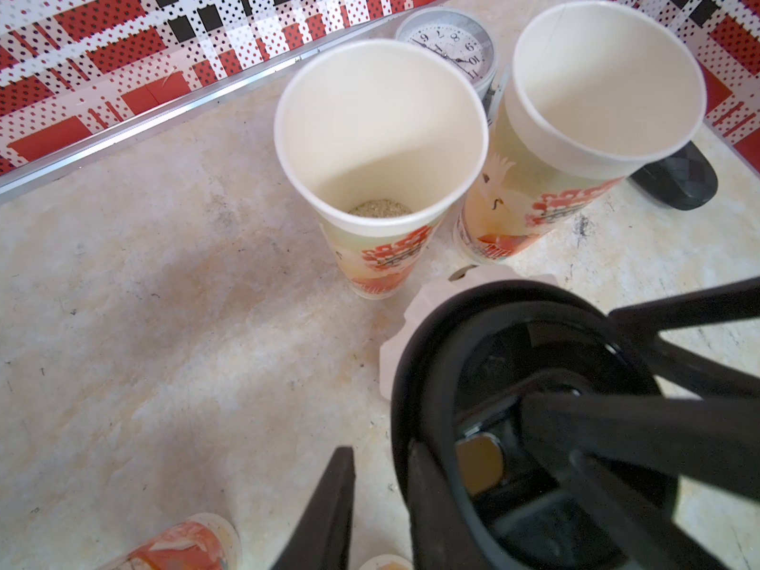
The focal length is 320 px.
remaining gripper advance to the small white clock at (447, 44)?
0.322 m
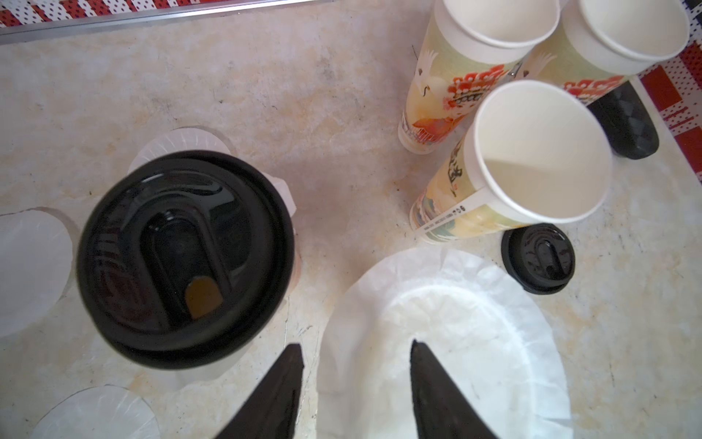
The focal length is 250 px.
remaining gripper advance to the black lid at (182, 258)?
0.018 m
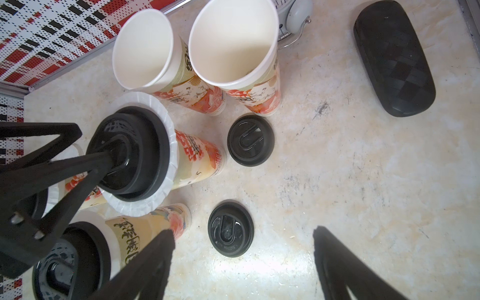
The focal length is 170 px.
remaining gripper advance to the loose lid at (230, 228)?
0.145 m
